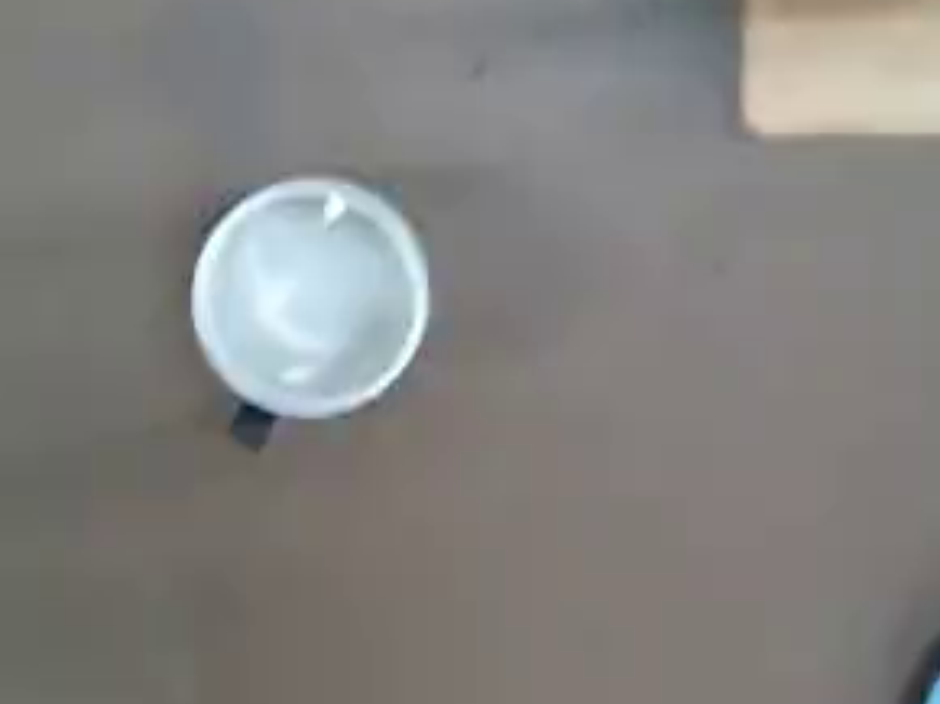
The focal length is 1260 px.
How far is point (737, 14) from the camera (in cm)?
57.4
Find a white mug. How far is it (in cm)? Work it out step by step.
Location: (312, 287)
Edges: (198, 341), (422, 256)
Size in the image = √((422 − 198)² + (341 − 256)²) = 240 px
Physical size ≈ 10.3 cm
Depth = focal length × physical size ÷ size in the image = 1260 × 10.3 ÷ 240 = 54.1 cm
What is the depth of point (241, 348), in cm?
54.9
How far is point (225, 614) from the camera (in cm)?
64.2
